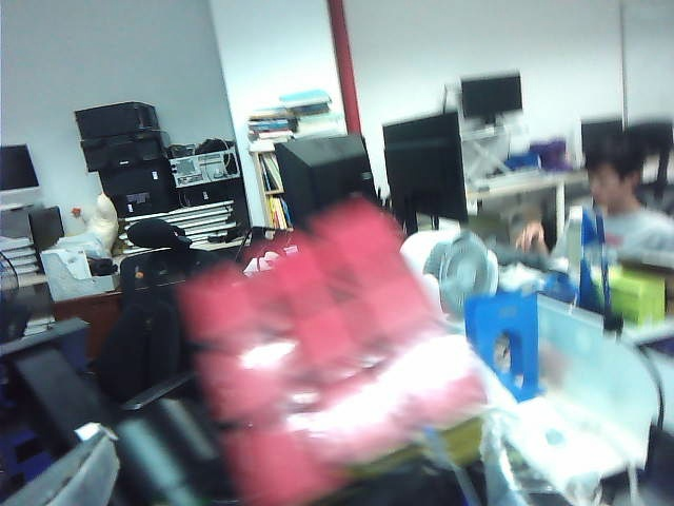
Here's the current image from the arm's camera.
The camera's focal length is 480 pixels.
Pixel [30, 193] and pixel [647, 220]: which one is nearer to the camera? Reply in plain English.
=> From the camera's viewpoint, the closer of pixel [30, 193] and pixel [647, 220] is pixel [647, 220].
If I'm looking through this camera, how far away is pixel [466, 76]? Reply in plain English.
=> The camera sees pixel [466, 76] at a depth of 372 cm.
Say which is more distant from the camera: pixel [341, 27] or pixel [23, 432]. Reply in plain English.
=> Between pixel [23, 432] and pixel [341, 27], the one that lies farther from the camera is pixel [341, 27].
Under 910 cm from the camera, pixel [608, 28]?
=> Yes
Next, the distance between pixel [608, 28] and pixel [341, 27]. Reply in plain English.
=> Between pixel [608, 28] and pixel [341, 27], the distance is 219 cm.
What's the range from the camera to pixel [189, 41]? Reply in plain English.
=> Seen from the camera, pixel [189, 41] lies at a depth of 332 cm.
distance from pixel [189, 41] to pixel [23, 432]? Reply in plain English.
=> The straight-line distance between pixel [189, 41] and pixel [23, 432] is 345 cm.
